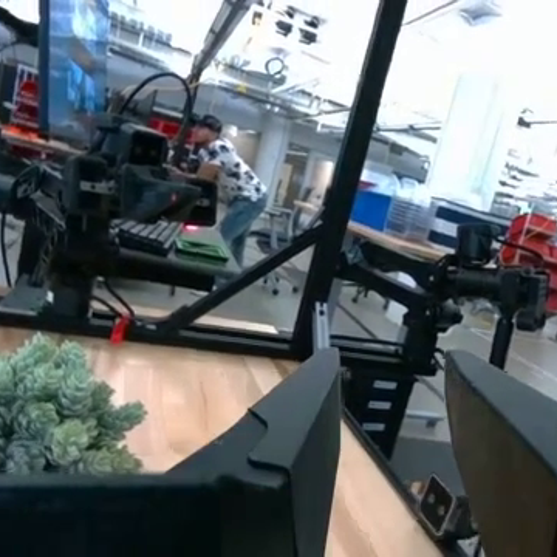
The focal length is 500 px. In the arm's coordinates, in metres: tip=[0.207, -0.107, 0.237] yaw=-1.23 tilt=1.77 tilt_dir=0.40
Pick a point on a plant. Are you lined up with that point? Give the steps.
Plant: pixel (16, 415)
Spot straight below the gripper: below the image
Gap right in the image ~ -0.169 m
Gap up in the image ~ 0.163 m
Image right, in the arm's axes = (cos(yaw), sin(yaw)) = (cos(-1.23), sin(-1.23)) = (0.334, -0.942)
Image up, in the arm's axes = (-sin(yaw), cos(yaw)) = (0.942, 0.334)
Move = gap right * image right + gap up * image up = -0.169 * (0.334, -0.942) + 0.163 * (0.942, 0.334) = (0.097, 0.214) m
Goal = tip + move = (0.207, -0.107) + (0.097, 0.214) = (0.304, 0.107) m
Distance to move = sqrt(0.097**2 + 0.214**2) = 0.235 m
Lined up (within 0.02 m)? 0.235 >= 0.02, so no
